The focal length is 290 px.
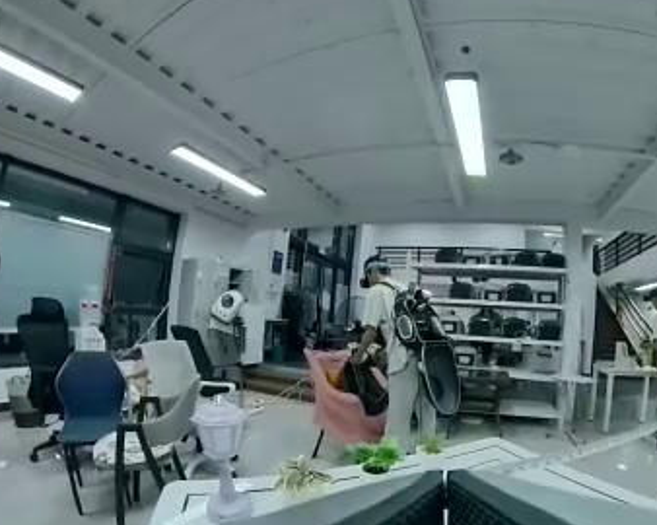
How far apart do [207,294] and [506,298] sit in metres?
4.17

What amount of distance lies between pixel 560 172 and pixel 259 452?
407.2cm

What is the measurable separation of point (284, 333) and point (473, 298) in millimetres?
3897

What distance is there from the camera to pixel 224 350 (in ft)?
14.16

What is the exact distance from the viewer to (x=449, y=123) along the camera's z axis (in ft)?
7.63

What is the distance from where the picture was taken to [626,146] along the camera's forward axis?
1801 millimetres

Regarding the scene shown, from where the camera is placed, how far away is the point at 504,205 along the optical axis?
11.828 ft

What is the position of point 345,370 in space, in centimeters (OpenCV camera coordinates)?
(9.6, 81.1, 217.5)

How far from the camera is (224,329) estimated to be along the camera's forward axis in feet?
13.94

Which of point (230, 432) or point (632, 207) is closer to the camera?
point (230, 432)

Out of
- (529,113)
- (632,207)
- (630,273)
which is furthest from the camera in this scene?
(630,273)

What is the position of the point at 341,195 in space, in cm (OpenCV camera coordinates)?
(16.3, -98.8, 451.1)

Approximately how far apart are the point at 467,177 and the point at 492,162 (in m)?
0.47

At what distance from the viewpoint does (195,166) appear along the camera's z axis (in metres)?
4.08

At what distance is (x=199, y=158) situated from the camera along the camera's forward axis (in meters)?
3.06

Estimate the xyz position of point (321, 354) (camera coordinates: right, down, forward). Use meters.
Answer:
(-0.080, 0.750, 2.418)

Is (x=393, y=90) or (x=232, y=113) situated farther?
(x=232, y=113)

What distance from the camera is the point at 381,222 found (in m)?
4.64

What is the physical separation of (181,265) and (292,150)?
2.47 m

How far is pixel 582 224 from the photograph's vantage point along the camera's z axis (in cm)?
297.5

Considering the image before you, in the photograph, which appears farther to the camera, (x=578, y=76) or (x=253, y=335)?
(x=253, y=335)

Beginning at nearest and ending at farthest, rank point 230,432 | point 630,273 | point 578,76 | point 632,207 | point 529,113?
point 230,432 < point 578,76 < point 529,113 < point 632,207 < point 630,273

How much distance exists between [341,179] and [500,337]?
2866 mm
